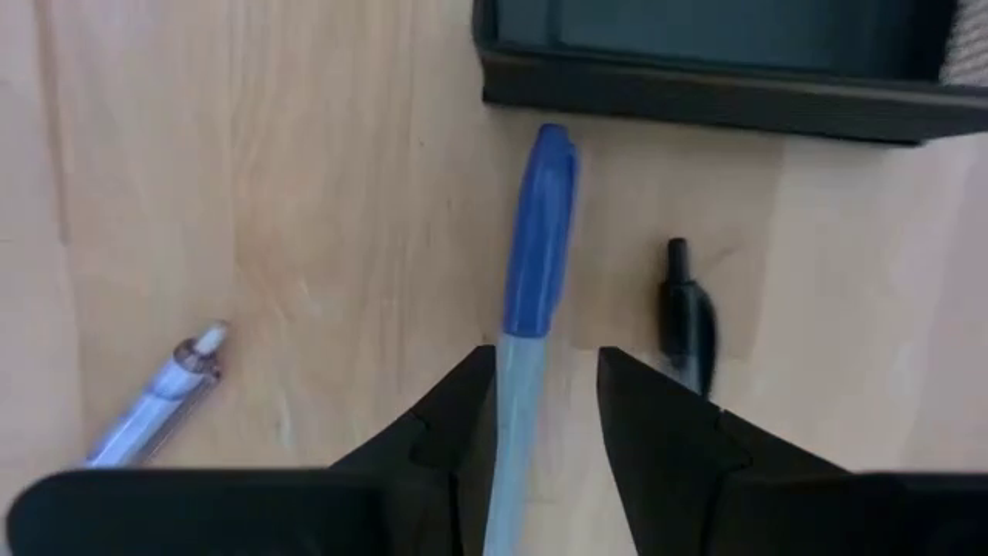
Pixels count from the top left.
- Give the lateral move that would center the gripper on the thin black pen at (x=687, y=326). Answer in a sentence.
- To be in line with the thin black pen at (x=687, y=326), the fingertips should slide 0.039 m to the right.
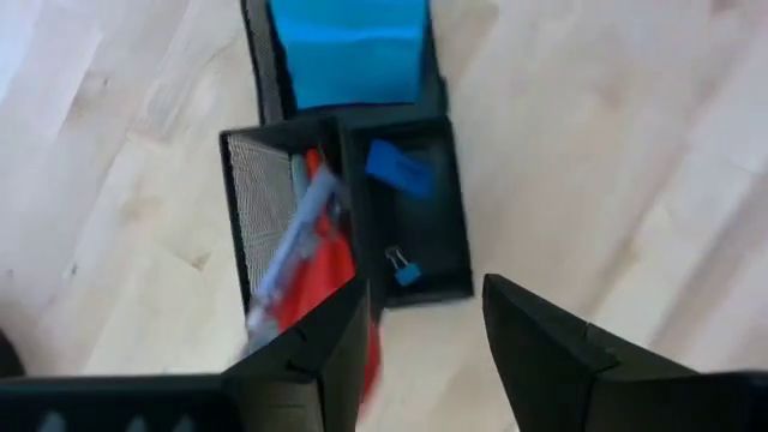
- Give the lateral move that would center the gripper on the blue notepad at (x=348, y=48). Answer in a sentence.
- To be in line with the blue notepad at (x=348, y=48), the fingertips should slide 0.031 m to the left.
